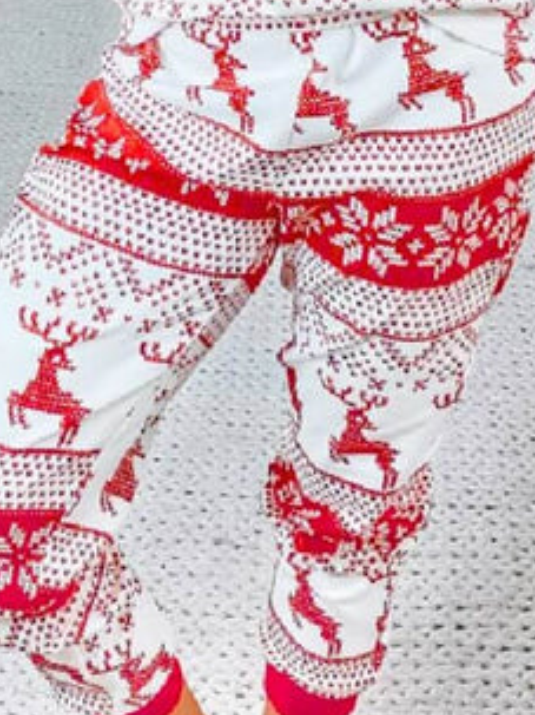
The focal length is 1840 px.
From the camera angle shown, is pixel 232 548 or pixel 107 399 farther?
pixel 232 548

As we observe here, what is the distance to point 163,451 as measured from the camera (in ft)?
6.71

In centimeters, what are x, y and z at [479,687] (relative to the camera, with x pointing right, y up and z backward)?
(19, -29, -167)

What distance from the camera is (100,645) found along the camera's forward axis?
118cm

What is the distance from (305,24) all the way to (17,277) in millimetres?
226

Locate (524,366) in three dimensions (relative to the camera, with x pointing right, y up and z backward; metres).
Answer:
(0.31, -0.01, -2.23)

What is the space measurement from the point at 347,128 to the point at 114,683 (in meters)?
0.41

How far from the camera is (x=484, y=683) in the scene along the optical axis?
5.51 feet

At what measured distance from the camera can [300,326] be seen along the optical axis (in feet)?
3.77

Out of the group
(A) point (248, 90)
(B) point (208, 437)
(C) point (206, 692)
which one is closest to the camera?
(A) point (248, 90)

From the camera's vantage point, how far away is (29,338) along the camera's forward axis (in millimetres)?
1060

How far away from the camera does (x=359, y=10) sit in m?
1.00

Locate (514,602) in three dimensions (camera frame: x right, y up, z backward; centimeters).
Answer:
(24, -23, -179)

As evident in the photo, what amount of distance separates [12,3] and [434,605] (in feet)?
7.17

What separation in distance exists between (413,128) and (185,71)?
13cm

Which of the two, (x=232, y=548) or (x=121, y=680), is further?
(x=232, y=548)

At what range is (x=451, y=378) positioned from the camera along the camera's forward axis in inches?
45.4

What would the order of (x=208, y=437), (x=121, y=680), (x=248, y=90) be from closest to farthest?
(x=248, y=90) → (x=121, y=680) → (x=208, y=437)

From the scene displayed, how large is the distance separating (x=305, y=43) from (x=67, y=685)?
46 cm

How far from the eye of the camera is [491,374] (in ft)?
7.27

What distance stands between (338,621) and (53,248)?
14.1 inches

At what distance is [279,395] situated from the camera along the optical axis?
218 centimetres

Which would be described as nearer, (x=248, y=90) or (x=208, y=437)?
(x=248, y=90)
